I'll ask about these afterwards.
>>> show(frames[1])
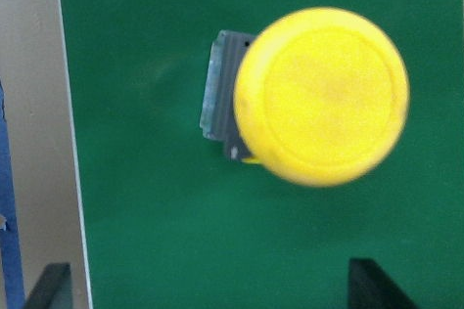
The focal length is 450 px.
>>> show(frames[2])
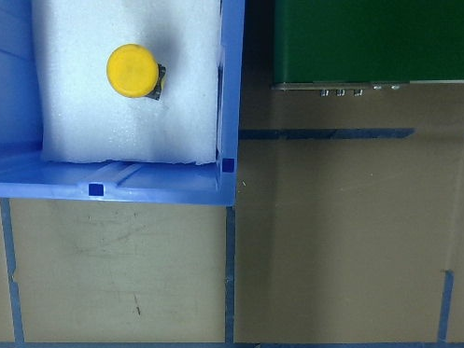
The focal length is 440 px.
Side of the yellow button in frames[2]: left.
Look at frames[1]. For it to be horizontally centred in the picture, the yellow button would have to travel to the left.
